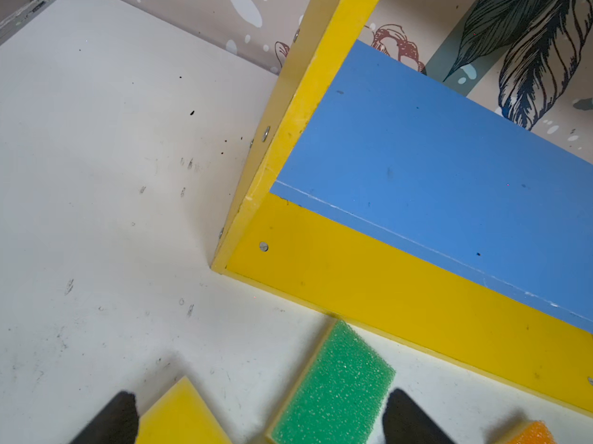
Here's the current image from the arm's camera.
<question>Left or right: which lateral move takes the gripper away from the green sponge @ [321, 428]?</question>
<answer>left</answer>
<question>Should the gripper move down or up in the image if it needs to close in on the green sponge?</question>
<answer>down</answer>
